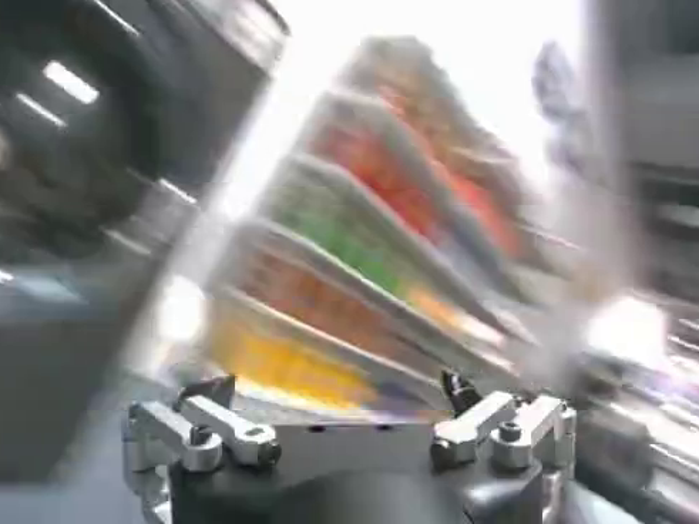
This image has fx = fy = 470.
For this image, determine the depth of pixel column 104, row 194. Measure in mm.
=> Approximately 845 mm.
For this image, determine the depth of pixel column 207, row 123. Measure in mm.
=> Approximately 944 mm.
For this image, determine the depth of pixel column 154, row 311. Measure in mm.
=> Approximately 1020 mm.
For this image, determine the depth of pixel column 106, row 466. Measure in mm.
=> Approximately 1018 mm.
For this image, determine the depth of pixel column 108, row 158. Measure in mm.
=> Approximately 830 mm.
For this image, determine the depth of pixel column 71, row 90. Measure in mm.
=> Approximately 746 mm.
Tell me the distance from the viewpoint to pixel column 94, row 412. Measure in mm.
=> Approximately 971 mm.
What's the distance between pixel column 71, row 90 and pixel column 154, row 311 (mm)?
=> Approximately 484 mm.
